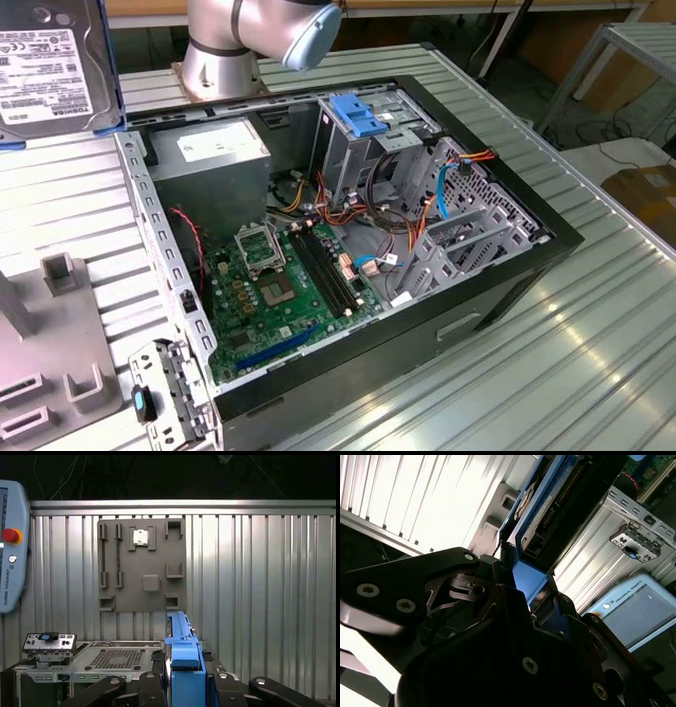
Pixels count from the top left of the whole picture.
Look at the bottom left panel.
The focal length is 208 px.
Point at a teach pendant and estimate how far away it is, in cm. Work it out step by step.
Location: (11, 544)
Opposite edges: (15, 480), (15, 607)
Span in pixels = 607 - 480 = 127 px
Physical span: about 28.0 cm
Distance = focal length * physical span / span in pixels = 208 * 28.0 / 127 = 45.9 cm
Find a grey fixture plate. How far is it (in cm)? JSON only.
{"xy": [142, 565], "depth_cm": 48.6}
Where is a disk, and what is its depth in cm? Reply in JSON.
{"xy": [185, 665], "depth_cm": 12.4}
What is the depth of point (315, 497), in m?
1.324
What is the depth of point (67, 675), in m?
0.326
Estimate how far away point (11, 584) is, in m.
0.456
